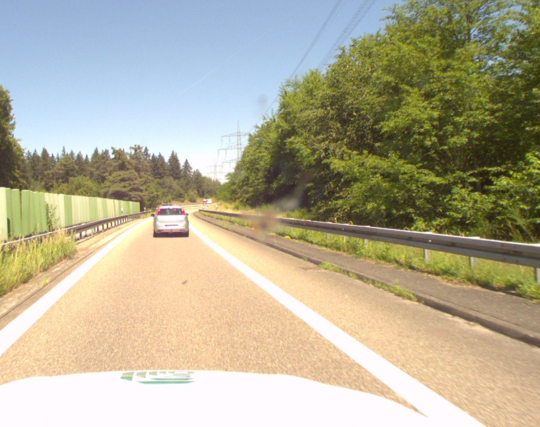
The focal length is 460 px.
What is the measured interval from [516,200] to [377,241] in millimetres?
4450

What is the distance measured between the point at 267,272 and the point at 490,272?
3.90 m

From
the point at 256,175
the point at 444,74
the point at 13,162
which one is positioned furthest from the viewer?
the point at 256,175

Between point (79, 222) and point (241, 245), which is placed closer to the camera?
point (241, 245)

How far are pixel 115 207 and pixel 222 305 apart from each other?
26.0 meters

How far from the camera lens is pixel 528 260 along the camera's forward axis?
719 centimetres

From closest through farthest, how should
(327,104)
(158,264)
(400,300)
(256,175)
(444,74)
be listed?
(400,300)
(158,264)
(444,74)
(327,104)
(256,175)

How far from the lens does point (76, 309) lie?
241 inches

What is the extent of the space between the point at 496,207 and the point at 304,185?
2306cm

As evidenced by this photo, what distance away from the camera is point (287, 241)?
16382 millimetres

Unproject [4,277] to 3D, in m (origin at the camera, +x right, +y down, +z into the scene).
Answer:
(-4.58, 1.13, 7.09)

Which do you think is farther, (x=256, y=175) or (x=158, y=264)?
(x=256, y=175)

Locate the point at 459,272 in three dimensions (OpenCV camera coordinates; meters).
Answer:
(2.94, 0.94, 8.61)

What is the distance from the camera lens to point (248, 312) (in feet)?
21.1

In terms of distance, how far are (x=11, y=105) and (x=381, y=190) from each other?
27.6 metres

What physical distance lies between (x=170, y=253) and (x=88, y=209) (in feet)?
28.6

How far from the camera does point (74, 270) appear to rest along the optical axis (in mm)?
9599

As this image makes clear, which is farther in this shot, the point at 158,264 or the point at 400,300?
the point at 158,264

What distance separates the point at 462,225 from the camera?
17827 mm

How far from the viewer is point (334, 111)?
25.1 metres

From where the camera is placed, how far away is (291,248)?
47.7 feet

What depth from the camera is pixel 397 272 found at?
31.3 feet

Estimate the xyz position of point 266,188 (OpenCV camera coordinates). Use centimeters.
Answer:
(-79, -259, 4877)
